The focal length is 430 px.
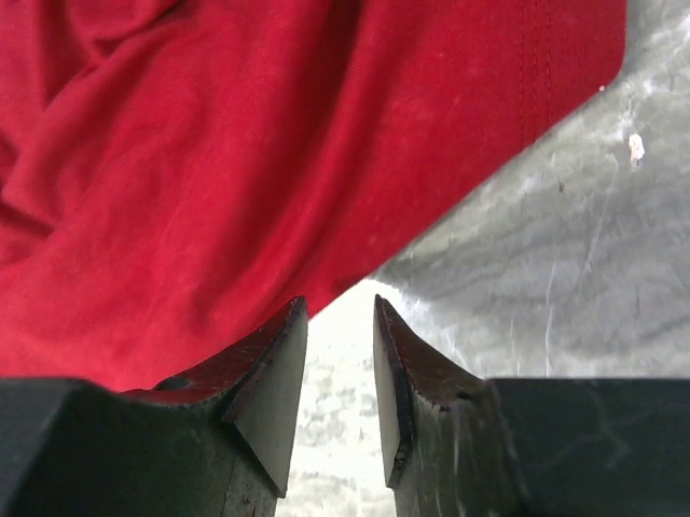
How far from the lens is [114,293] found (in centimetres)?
20.4

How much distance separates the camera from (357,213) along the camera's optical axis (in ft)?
0.50

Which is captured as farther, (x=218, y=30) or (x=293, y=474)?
(x=293, y=474)

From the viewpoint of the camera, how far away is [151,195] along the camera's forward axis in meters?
0.18

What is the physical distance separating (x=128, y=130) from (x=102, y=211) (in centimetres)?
3.9

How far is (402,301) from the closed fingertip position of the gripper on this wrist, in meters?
0.03

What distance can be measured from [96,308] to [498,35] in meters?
0.21

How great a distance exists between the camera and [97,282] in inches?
8.06

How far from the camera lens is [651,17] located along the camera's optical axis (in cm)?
10.7

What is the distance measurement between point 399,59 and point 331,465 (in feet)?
0.60

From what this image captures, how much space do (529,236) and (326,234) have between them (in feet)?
0.23

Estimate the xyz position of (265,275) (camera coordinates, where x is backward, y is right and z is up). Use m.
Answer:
(-0.167, -0.035, -0.007)

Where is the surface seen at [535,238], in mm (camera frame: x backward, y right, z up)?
(-136, 58, 6)

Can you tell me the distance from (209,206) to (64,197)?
8.9cm

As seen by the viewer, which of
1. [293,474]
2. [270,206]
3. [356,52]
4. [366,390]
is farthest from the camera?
[293,474]

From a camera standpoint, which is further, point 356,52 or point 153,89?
point 153,89

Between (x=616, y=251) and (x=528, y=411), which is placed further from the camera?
(x=616, y=251)

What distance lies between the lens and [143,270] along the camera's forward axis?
0.19 m

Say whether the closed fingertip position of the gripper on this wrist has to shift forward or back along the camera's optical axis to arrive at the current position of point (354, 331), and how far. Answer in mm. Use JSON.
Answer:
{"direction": "forward", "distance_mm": 25}

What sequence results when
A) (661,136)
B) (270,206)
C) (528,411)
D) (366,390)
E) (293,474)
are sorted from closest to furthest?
1. (528,411)
2. (661,136)
3. (270,206)
4. (366,390)
5. (293,474)

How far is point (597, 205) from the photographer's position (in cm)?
12.6

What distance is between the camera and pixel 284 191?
0.16m

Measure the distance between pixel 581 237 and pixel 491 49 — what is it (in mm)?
63

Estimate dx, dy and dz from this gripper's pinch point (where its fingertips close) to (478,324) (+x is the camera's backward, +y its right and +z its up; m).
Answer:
(-0.003, 0.050, -0.006)

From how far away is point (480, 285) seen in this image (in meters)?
0.15

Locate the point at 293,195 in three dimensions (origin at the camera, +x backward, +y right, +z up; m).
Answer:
(-0.158, -0.022, 0.023)

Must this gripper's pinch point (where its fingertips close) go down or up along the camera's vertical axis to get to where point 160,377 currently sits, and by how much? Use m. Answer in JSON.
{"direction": "down", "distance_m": 0.039}
